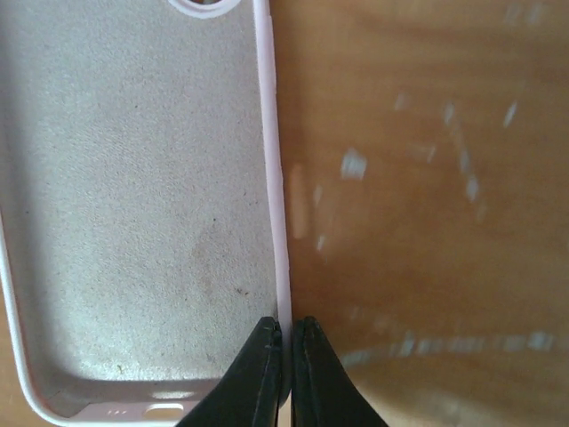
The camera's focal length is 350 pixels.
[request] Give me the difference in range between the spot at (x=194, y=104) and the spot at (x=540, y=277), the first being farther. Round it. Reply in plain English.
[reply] 0.02 m behind.
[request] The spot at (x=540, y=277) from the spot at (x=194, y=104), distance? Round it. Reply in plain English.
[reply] Best guess: 0.10 m.
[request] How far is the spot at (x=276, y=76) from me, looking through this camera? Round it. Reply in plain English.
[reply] It's 0.09 m away.
